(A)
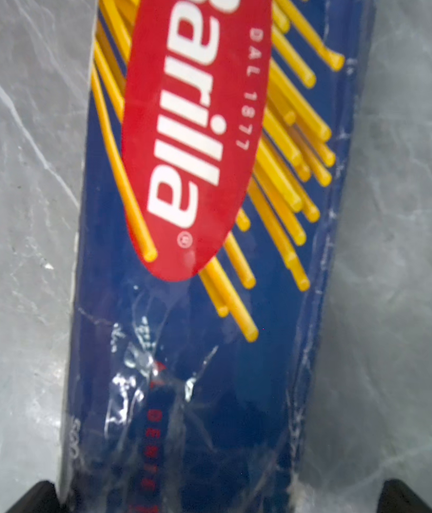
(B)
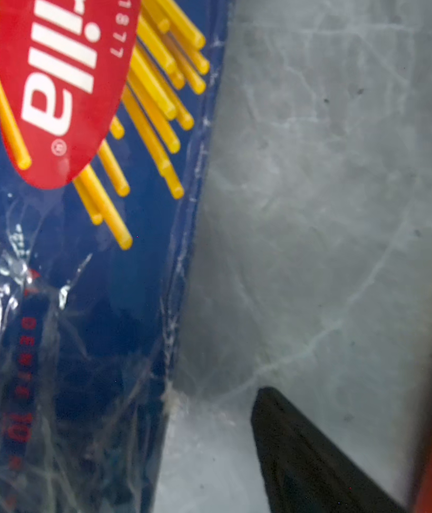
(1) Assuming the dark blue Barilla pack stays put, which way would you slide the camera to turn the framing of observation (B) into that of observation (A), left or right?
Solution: Left
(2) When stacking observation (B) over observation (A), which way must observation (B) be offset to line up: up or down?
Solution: Down
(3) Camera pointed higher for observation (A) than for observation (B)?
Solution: Yes
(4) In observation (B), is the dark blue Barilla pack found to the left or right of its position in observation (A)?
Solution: Left
